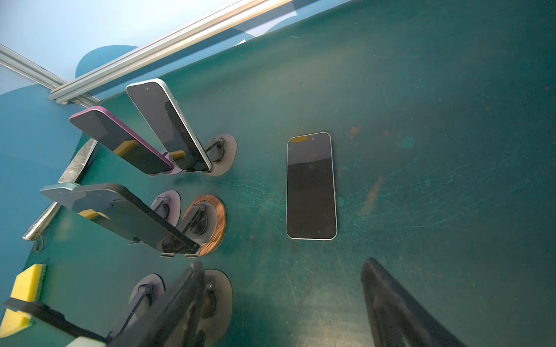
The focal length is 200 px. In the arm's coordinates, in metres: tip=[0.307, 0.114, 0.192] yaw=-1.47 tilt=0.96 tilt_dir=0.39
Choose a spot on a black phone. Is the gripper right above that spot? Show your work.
Black phone: at (311, 223)
Going straight down, the gripper lands at: (331, 261)
Offset right in the picture ~ -0.021 m
Offset up in the picture ~ 0.044 m
Picture right, in the arm's axes = (cos(yaw), sin(yaw)) = (cos(-1.47), sin(-1.47)) = (0.101, -0.995)
Picture up, in the arm's axes = (-sin(yaw), cos(yaw)) = (0.995, 0.101)
Move = offset right * picture right + offset up * picture up = -0.021 * (0.101, -0.995) + 0.044 * (0.995, 0.101) = (0.042, 0.025) m
New position = tip + move = (0.307, 0.114) + (0.042, 0.025) = (0.349, 0.139) m
Distance to move = sqrt(0.042**2 + 0.025**2) = 0.049 m
Lined up (within 0.02 m)? 0.049 >= 0.02, so no
